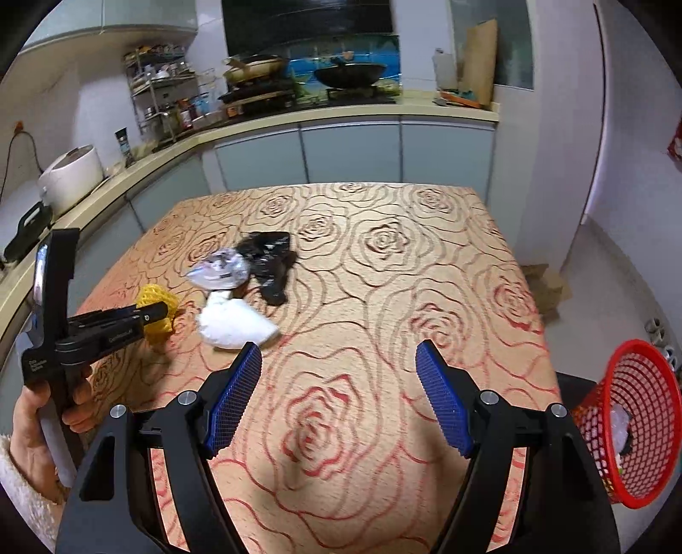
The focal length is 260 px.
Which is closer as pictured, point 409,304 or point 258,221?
point 409,304

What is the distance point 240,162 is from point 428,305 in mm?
969

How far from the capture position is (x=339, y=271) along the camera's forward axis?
0.281 meters

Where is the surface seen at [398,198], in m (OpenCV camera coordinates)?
(0.095, -0.130, 0.398)

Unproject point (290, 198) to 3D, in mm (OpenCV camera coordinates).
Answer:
(-84, -143, 441)

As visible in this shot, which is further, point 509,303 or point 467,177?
point 467,177

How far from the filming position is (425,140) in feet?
2.702

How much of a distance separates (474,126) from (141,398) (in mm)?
1127

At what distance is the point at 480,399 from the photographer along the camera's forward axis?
0.230 ft

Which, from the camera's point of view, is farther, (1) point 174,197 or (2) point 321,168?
(2) point 321,168

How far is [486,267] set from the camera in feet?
0.855

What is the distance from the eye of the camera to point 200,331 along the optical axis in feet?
0.665

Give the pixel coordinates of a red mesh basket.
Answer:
(640, 431)

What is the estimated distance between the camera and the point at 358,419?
16.4cm

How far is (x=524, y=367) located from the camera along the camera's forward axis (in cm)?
16.8

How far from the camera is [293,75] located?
108.2 centimetres

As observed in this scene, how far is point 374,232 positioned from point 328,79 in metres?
0.927

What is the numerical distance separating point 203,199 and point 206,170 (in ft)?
1.905
